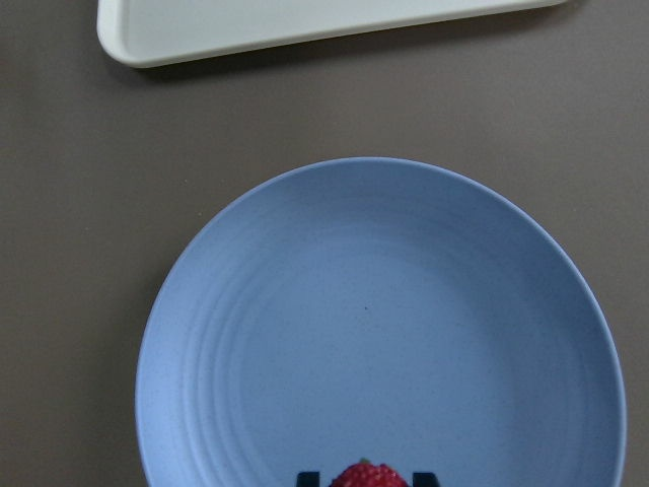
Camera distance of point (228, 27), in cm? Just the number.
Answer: 29.5
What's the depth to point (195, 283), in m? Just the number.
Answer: 0.249
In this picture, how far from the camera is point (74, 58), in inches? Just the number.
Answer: 12.5
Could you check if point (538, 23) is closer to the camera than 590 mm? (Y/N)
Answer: Y
